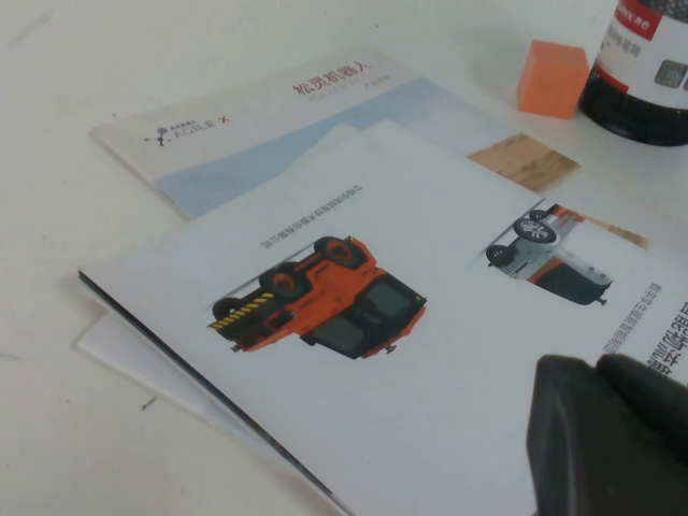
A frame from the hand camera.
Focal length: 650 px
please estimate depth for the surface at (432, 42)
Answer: Its depth is about 0.517 meters.
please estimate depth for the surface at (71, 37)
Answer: Its depth is about 0.474 meters.
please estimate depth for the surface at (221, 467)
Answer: Its depth is about 0.235 meters.
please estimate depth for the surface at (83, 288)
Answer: Its depth is about 0.296 meters.
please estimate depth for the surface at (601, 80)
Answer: Its depth is about 0.435 meters.
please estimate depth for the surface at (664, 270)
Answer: Its depth is about 0.328 meters.
